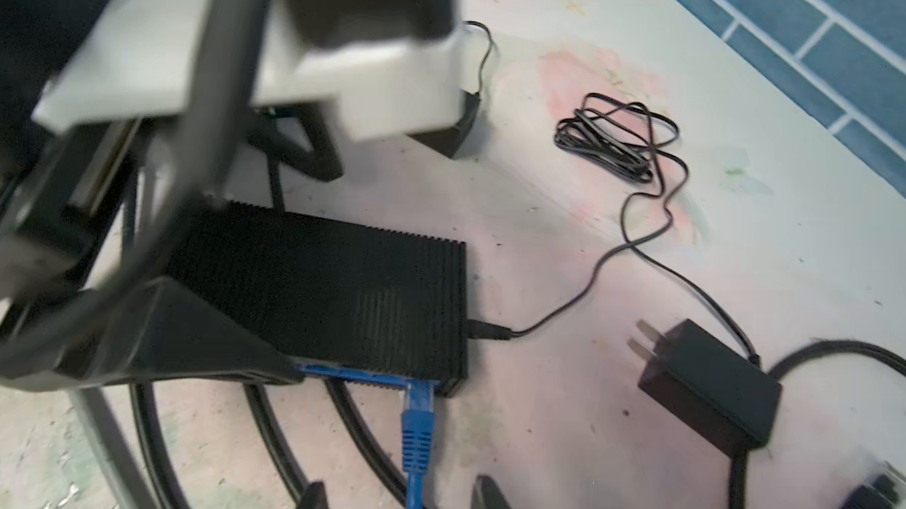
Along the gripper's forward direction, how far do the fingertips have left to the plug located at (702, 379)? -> About 10 cm, forward only.
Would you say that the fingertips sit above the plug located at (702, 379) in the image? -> No.
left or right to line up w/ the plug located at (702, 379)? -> Right, judging by the image.
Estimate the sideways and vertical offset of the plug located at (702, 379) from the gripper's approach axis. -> Move 14 cm to the right and 6 cm down.
